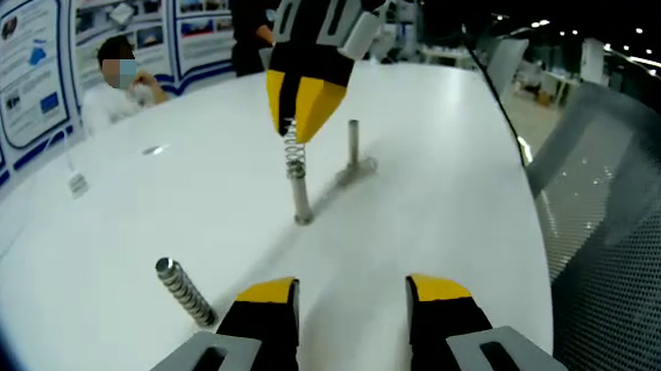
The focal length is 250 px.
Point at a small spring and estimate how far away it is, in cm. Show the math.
Position in the image: (297, 162)
Edges: (292, 120), (297, 177)
Apparent size = sqrt((297 - 292)^2 + (177 - 120)^2) = 57 px
Actual size ≈ 4.3 cm
Depth = focal length * actual size / apparent size = 250 * 4.3 / 57 = 18.9 cm
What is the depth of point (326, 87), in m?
0.144
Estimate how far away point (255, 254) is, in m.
0.178
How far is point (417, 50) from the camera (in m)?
3.662
